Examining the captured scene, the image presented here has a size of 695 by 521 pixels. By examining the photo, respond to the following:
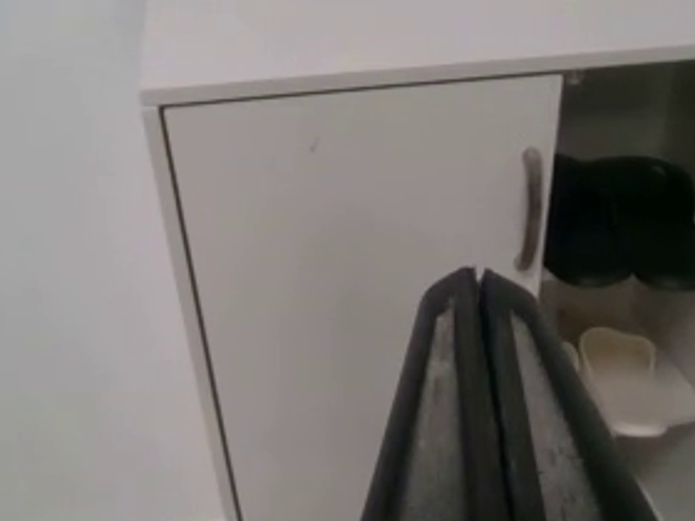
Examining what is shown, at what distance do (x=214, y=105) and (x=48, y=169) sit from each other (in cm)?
32.8

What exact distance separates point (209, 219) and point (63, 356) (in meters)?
0.408

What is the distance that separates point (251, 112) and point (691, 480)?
0.615 metres

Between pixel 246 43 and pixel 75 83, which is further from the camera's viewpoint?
pixel 75 83

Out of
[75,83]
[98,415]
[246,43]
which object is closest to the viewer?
[246,43]

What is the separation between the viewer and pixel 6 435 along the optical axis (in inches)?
33.04

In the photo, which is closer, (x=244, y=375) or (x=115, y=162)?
(x=244, y=375)

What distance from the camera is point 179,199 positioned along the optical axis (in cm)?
45.2

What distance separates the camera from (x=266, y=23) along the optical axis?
20.11 inches

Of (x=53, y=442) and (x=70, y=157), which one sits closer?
(x=70, y=157)

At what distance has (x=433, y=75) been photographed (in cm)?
44.7

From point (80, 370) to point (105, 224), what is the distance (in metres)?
0.165

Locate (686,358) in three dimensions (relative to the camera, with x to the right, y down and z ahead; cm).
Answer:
(33.4, 9.6, 78.0)

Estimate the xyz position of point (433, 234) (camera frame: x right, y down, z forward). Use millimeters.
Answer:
(53, -15, 501)

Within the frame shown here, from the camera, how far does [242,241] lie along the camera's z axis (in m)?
0.474

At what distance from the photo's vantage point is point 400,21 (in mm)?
511

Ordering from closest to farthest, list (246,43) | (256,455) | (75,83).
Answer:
(246,43), (256,455), (75,83)

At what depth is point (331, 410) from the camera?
55.8 centimetres

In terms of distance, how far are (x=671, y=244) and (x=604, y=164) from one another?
120mm

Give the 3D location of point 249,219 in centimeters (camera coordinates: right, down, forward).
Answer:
(-5.4, -2.2, 46.8)

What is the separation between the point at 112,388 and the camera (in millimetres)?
831

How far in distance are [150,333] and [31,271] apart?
121 millimetres

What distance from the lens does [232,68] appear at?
0.445 m
